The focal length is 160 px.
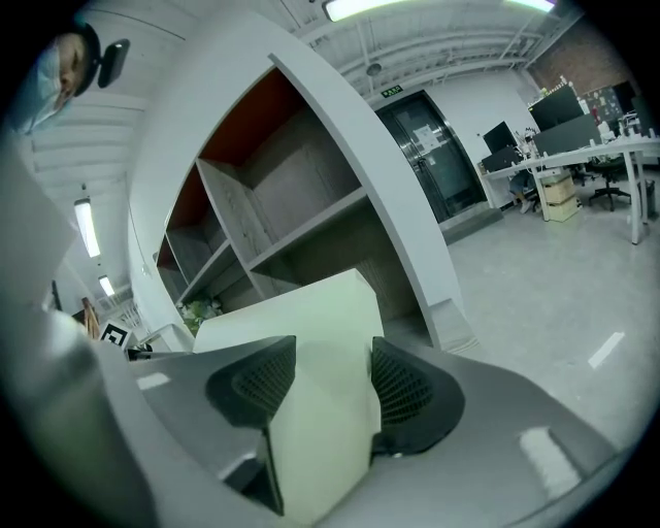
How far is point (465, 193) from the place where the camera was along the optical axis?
2.223 m

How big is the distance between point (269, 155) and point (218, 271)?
0.380 metres

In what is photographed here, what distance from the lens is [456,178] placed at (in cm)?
220.9

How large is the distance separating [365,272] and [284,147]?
354 millimetres

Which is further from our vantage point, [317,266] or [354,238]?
[317,266]

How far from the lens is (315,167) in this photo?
30.9cm

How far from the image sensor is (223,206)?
0.896 ft

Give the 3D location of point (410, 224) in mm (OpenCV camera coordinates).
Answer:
(165, -78, 303)

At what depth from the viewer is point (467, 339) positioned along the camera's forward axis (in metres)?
0.198

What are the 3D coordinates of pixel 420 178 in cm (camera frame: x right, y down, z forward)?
(162.6, -153.1, 247.1)

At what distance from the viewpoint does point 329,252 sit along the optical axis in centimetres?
36.3

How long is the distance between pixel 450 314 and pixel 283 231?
1.409ft

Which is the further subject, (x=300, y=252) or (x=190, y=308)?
(x=190, y=308)

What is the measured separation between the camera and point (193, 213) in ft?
1.330

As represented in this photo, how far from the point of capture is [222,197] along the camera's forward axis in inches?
10.93

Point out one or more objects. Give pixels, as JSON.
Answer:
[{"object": "pale yellow flat box", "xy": [300, 310]}]

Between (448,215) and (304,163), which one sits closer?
(304,163)

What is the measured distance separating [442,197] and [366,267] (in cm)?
309.9
